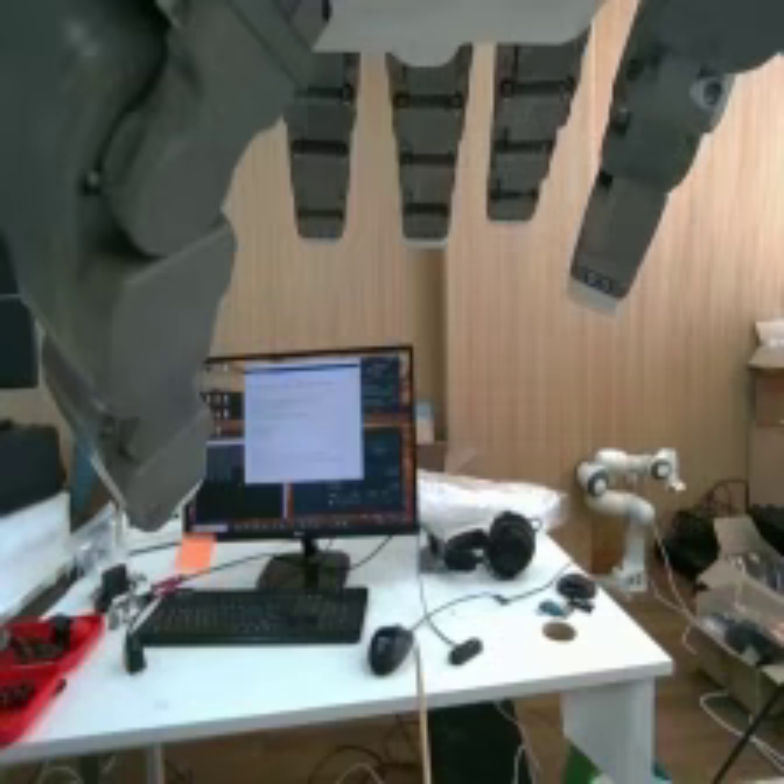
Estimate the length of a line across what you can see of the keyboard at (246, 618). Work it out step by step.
Physical span ~ 43.5 cm
Opposite edges: (144, 620), (361, 616)
Apparent span = sqrt((361 - 144)**2 + (620 - 616)**2) = 217 px
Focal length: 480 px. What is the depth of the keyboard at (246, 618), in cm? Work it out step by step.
Distance = focal length * physical span / apparent span = 480 * 43.5 / 217 = 96.2 cm
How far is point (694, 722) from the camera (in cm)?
176.4
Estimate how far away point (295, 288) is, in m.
2.800
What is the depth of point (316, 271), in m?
2.803
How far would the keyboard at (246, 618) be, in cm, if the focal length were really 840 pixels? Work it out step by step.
Distance = focal length * physical span / apparent span = 840 * 43.5 / 217 = 168.4 cm
